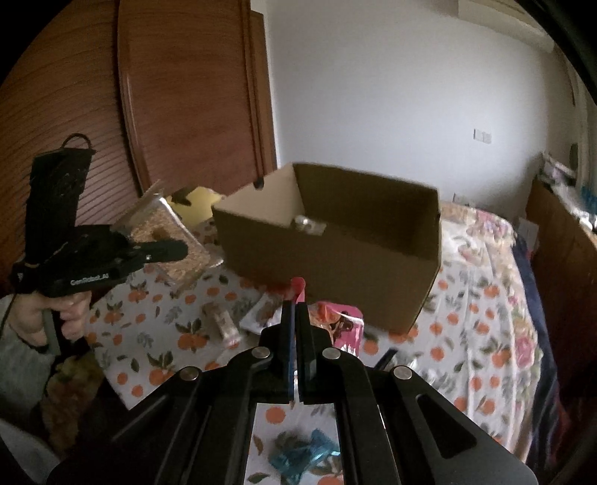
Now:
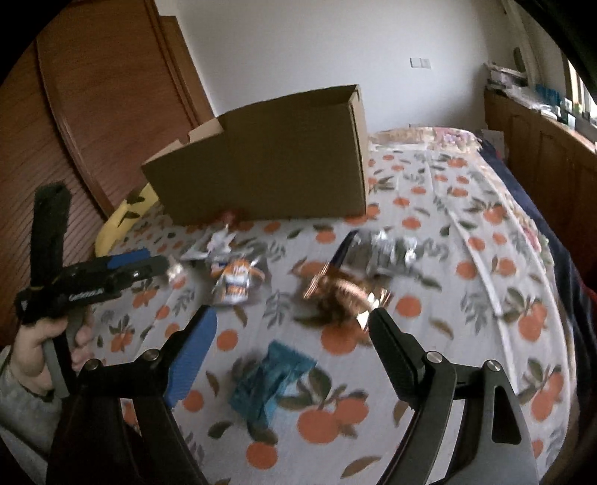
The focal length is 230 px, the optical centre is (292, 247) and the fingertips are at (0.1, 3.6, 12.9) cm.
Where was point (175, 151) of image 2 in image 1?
[253, 220]
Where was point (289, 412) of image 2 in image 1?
[314, 475]
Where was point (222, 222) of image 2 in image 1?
[283, 297]
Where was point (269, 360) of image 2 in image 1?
[312, 444]
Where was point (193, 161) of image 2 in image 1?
[266, 235]
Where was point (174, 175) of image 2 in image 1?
[243, 234]
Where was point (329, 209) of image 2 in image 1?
[379, 319]
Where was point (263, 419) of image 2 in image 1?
[298, 479]
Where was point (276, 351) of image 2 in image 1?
[317, 438]
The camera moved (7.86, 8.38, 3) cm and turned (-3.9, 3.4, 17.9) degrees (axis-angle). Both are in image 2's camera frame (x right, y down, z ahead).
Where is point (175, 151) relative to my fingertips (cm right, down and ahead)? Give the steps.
Match in image 1: (253, 220)
Lens distortion: too large to triangulate
Estimated depth ≈ 24.0 cm
Right of the camera ≈ -14.4 cm
Down from the camera ≈ -11.8 cm
From the fingertips = (right, down, depth) − fingertips = (-14.4, -11.8, 24.0) − (0.1, 3.6, 12.9) = (-14.5, -15.4, 11.1) cm
Is that point where the fingertips would close? no
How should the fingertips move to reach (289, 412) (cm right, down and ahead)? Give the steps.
Match in image 1: (314, 475)
Lens distortion: too large to triangulate
Estimated depth ≈ 12.2 cm
Right of the camera ≈ -0.2 cm
Down from the camera ≈ 10.8 cm
From the fingertips = (right, down, depth) − fingertips = (-0.2, 10.8, 12.2) − (0.1, 3.6, 12.9) = (-0.3, 7.2, -0.7) cm
Is that point where the fingertips would close? no
